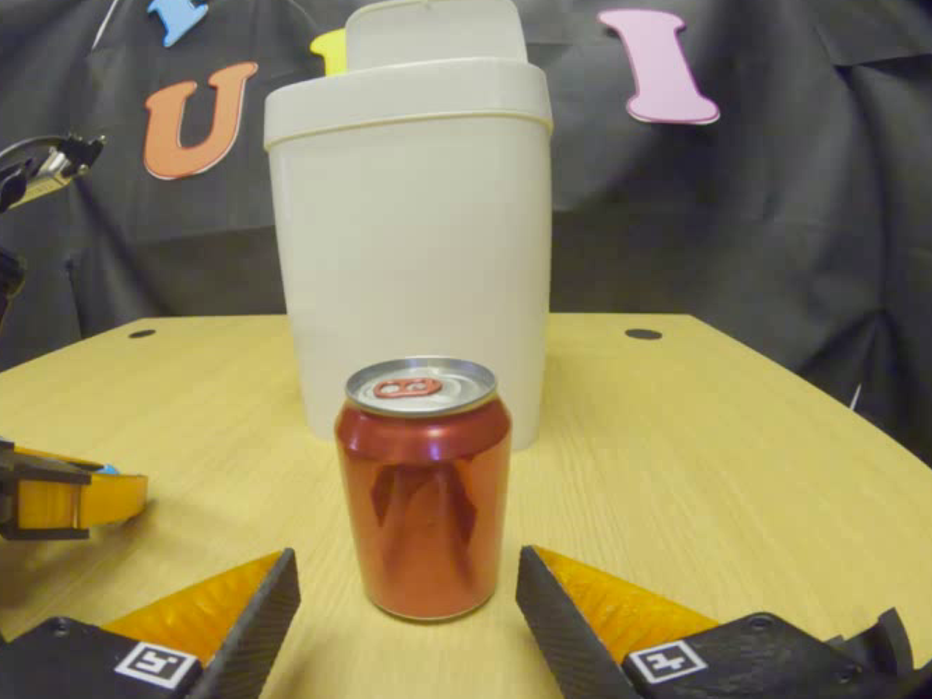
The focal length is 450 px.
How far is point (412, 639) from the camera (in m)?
0.156
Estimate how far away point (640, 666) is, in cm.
6.1
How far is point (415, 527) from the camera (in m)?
0.146
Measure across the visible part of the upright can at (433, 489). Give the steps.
Physical span ≈ 5.8 cm
Edges: (344, 489), (506, 489)
Span in the image = 506 - 344 = 162 px
